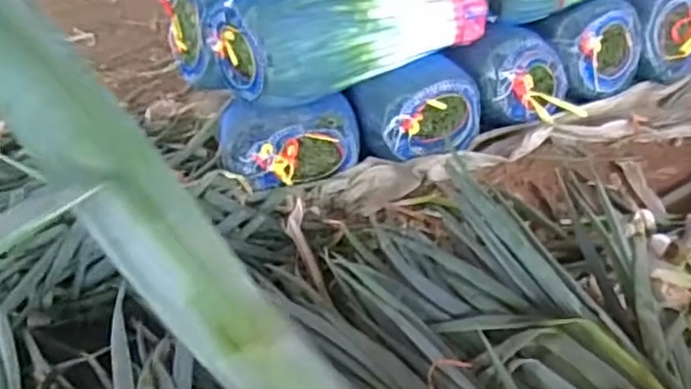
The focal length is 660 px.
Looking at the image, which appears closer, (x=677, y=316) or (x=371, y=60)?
(x=677, y=316)

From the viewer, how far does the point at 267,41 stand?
1.510m

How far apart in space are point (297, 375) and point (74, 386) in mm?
875

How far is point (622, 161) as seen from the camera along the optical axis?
1.688 meters

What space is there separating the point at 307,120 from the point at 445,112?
1.182 ft

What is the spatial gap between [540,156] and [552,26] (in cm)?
47.0

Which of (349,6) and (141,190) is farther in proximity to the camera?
(349,6)

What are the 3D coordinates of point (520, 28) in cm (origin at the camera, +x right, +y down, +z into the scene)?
(51.1, -48.4, 187.0)

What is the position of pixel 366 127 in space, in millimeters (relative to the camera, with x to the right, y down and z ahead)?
(55, -178, 1737)

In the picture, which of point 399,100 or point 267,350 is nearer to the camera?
point 267,350

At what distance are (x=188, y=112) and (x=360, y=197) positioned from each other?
102.2cm

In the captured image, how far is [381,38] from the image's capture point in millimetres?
1664

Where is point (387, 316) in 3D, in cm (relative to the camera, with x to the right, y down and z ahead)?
(6.9, 19.7, 106.3)

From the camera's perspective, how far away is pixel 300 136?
1.656 metres

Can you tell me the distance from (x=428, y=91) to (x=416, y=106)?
0.048 metres

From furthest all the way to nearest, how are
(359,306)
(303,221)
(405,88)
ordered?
(405,88)
(303,221)
(359,306)

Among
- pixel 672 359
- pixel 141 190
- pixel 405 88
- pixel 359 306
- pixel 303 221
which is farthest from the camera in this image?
pixel 405 88

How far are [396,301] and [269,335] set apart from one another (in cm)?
77.4

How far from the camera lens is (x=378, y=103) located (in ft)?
5.607

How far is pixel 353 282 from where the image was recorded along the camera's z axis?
1.184 m

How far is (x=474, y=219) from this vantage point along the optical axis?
3.868 ft

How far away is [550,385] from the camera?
2.881 feet

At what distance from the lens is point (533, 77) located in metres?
1.822
